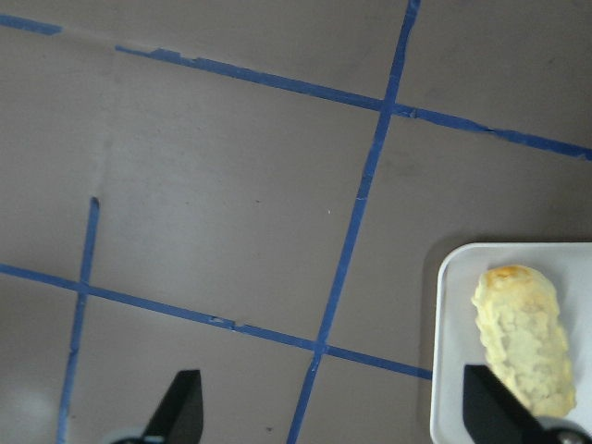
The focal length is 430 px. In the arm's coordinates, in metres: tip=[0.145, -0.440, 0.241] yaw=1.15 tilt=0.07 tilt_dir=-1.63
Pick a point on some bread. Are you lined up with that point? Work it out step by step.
Bread: pixel (514, 300)
Going straight down, the gripper lands at: (327, 248)
Gap right in the image ≈ 0.156 m
Gap up in the image ≈ -0.038 m
Image right, in the arm's axes = (cos(yaw), sin(yaw)) = (cos(1.15), sin(1.15)) = (0.408, 0.913)
Image up, in the arm's axes = (-sin(yaw), cos(yaw)) = (-0.913, 0.408)
Move = gap right × image right + gap up × image up = 0.156 × (0.408, 0.913) + (-0.038) × (-0.913, 0.408) = (0.098, 0.127) m
New position = tip + move = (0.145, -0.440) + (0.098, 0.127) = (0.243, -0.313) m
Length of the move = √(0.098² + 0.127²) = 0.160 m
Lined up (within 0.02 m)? 0.160 ≥ 0.02, so no
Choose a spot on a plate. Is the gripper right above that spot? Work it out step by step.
Plate: pixel (566, 263)
Going straight down, the gripper lands at: (327, 248)
Gap right in the image ≈ 0.216 m
Gap up in the image ≈ -0.014 m
Image right, in the arm's axes = (cos(yaw), sin(yaw)) = (cos(1.15), sin(1.15)) = (0.408, 0.913)
Image up, in the arm's axes = (-sin(yaw), cos(yaw)) = (-0.913, 0.408)
Move = gap right × image right + gap up × image up = 0.216 × (0.408, 0.913) + (-0.014) × (-0.913, 0.408) = (0.101, 0.191) m
New position = tip + move = (0.145, -0.440) + (0.101, 0.191) = (0.246, -0.249) m
Length of the move = √(0.101² + 0.191²) = 0.216 m
Lined up (within 0.02 m)? 0.216 ≥ 0.02, so no
